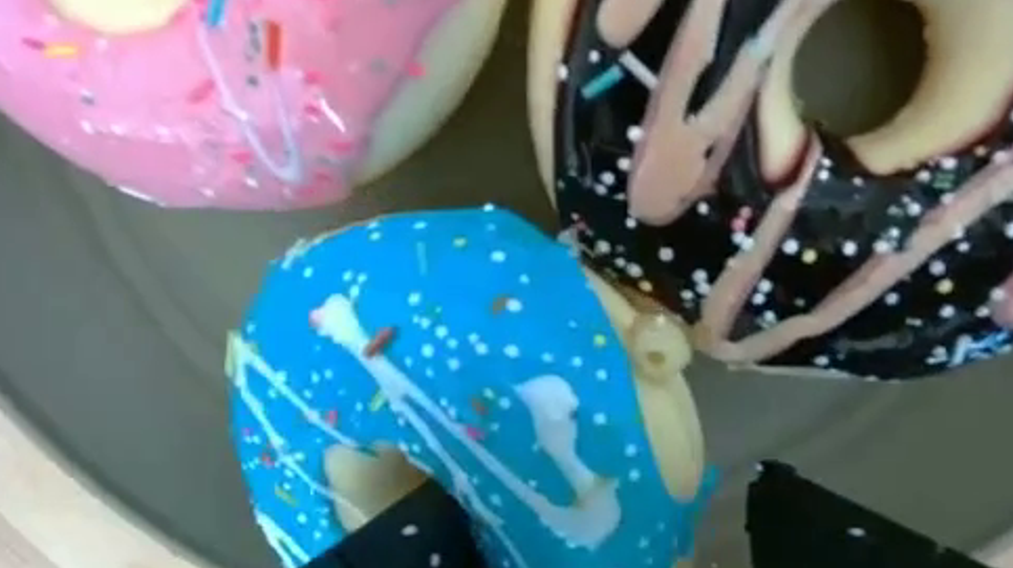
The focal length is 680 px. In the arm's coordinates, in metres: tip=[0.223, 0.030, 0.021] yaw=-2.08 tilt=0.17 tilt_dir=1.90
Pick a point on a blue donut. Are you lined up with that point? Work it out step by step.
Blue donut: at (462, 445)
Spot straight below the gripper: (612, 485)
Gap right in the picture ≈ -0.020 m
Gap up in the picture ≈ 0.017 m
Picture right, in the arm's axes = (cos(yaw), sin(yaw)) = (cos(-2.08), sin(-2.08)) = (-0.487, -0.873)
Picture up, in the arm's axes = (-sin(yaw), cos(yaw)) = (0.873, -0.487)
Move = gap right * picture right + gap up * picture up = -0.020 * (-0.487, -0.873) + 0.017 * (0.873, -0.487) = (0.025, 0.009) m
Goal = tip + move = (0.223, 0.030) + (0.025, 0.009) = (0.248, 0.039) m
Length of the move = sqrt(0.025^2 + 0.009^2) = 0.027 m
Lined up (within 0.02 m)? 0.027 >= 0.02, so no
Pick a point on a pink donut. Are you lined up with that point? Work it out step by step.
Pink donut: at (208, 76)
Spot straight below the gripper: (612, 485)
Gap right in the picture ≈ -0.050 m
Gap up in the picture ≈ 0.061 m
Picture right, in the arm's axes = (cos(yaw), sin(yaw)) = (cos(-2.08), sin(-2.08)) = (-0.487, -0.873)
Picture up, in the arm's axes = (-sin(yaw), cos(yaw)) = (0.873, -0.487)
Move = gap right * picture right + gap up * picture up = -0.050 * (-0.487, -0.873) + 0.061 * (0.873, -0.487) = (0.078, 0.014) m
Goal = tip + move = (0.223, 0.030) + (0.078, 0.014) = (0.301, 0.044) m
Length of the move = sqrt(0.078^2 + 0.014^2) = 0.079 m
Lined up (within 0.02 m)? 0.079 >= 0.02, so no
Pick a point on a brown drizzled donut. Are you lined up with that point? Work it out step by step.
Brown drizzled donut: at (858, 181)
Spot straight below the gripper: (612, 485)
Gap right in the picture ≈ 0.029 m
Gap up in the picture ≈ 0.049 m
Picture right, in the arm's axes = (cos(yaw), sin(yaw)) = (cos(-2.08), sin(-2.08)) = (-0.487, -0.873)
Picture up, in the arm's axes = (-sin(yaw), cos(yaw)) = (0.873, -0.487)
Move = gap right * picture right + gap up * picture up = 0.029 * (-0.487, -0.873) + 0.049 * (0.873, -0.487) = (0.029, -0.049) m
Goal = tip + move = (0.223, 0.030) + (0.029, -0.049) = (0.252, -0.019) m
Length of the move = sqrt(0.029^2 + (-0.049)^2) = 0.057 m
Lined up (within 0.02 m)? 0.057 >= 0.02, so no
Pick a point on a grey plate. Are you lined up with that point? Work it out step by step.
Grey plate: at (59, 411)
Spot straight below the gripper: (612, 485)
Gap right in the picture ≈ -0.100 m
Gap up in the picture ≈ 0.003 m
Picture right, in the arm's axes = (cos(yaw), sin(yaw)) = (cos(-2.08), sin(-2.08)) = (-0.487, -0.873)
Picture up, in the arm's axes = (-sin(yaw), cos(yaw)) = (0.873, -0.487)
Move = gap right * picture right + gap up * picture up = -0.100 * (-0.487, -0.873) + 0.003 * (0.873, -0.487) = (0.051, 0.086) m
Goal = tip + move = (0.223, 0.030) + (0.051, 0.086) = (0.274, 0.116) m
Length of the move = sqrt(0.051^2 + 0.086^2) = 0.100 m
Lined up (within 0.02 m)? 0.100 >= 0.02, so no
